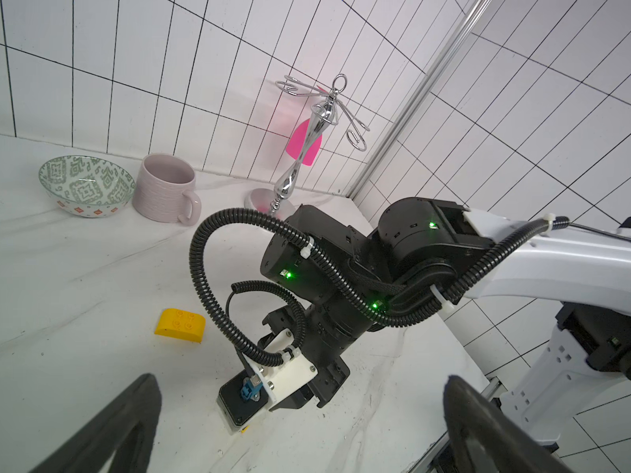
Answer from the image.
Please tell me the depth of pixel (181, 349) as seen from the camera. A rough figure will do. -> About 363mm.
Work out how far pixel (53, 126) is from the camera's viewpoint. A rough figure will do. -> About 480mm.
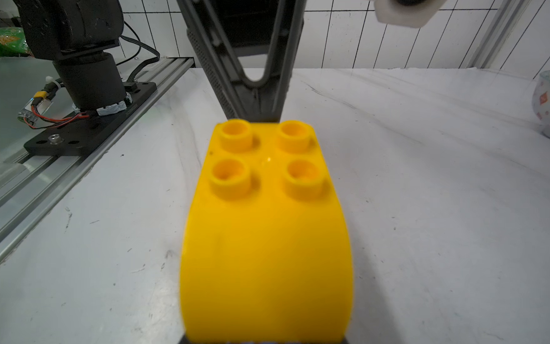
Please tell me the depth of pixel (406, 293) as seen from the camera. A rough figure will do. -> About 128mm.
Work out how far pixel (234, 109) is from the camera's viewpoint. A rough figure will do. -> About 81mm.
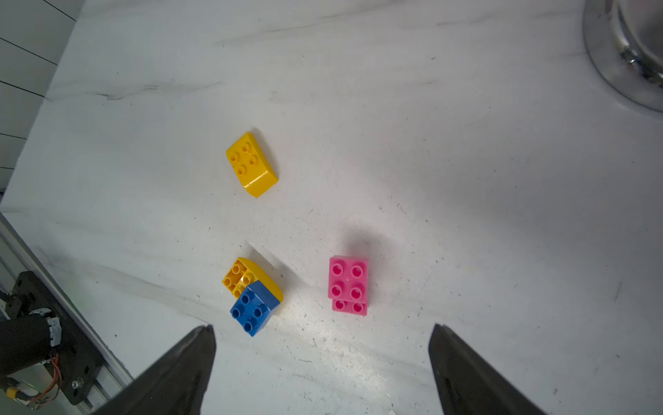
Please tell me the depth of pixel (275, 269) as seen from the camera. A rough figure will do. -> About 249mm.
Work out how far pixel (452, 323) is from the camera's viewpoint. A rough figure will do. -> About 201mm.
